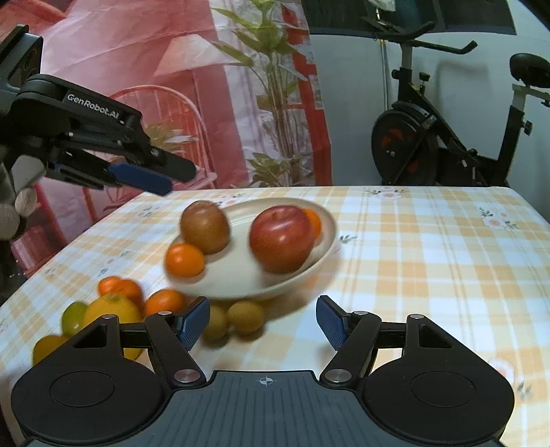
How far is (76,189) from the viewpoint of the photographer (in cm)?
59.5

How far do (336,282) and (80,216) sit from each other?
740 mm

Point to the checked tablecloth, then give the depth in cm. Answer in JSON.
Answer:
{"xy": [430, 261], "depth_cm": 21.5}

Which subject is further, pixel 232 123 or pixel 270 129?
pixel 270 129

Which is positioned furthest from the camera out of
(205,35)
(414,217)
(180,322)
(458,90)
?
(458,90)

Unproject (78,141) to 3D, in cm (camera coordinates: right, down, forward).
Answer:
(-11.3, -6.0, 11.8)

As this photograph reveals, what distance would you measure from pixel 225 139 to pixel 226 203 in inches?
16.83

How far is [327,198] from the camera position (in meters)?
0.390

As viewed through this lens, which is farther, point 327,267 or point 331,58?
point 331,58

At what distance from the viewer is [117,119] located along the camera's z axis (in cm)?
11.4

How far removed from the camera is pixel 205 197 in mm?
505

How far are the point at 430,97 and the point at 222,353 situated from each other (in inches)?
61.03

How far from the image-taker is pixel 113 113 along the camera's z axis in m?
0.112

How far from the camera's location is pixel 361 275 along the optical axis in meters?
0.227

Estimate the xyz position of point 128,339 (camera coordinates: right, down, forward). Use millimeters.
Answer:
(-49, 36, 80)

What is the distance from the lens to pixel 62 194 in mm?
571

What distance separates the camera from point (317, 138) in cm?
94.8

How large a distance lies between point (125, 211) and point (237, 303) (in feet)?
1.617
